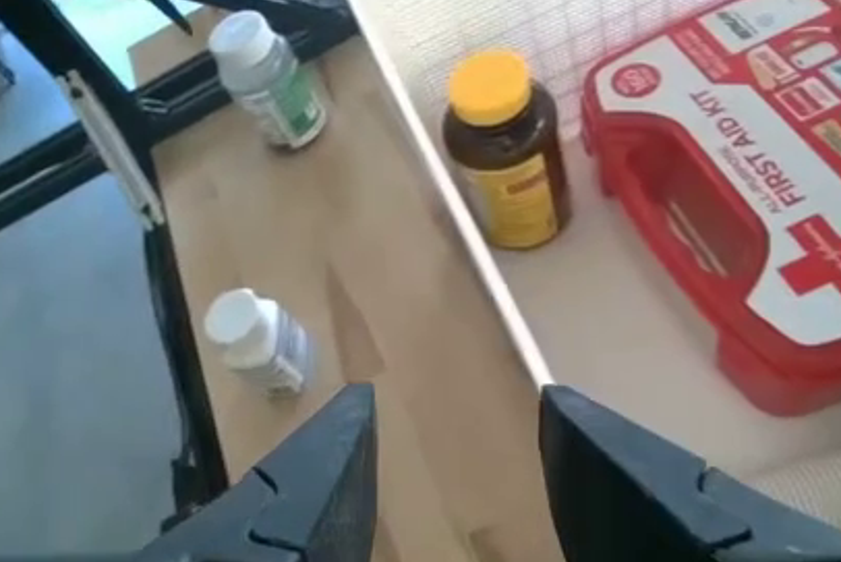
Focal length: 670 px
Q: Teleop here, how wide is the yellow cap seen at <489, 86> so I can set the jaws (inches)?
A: Maybe 1.9 inches.
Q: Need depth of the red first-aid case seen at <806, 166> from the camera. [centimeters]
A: Roughly 35.6 centimeters.
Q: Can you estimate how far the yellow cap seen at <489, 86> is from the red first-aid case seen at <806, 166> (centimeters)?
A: About 17.6 centimeters apart.
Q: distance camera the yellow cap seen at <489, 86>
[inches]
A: 15.2 inches from the camera.
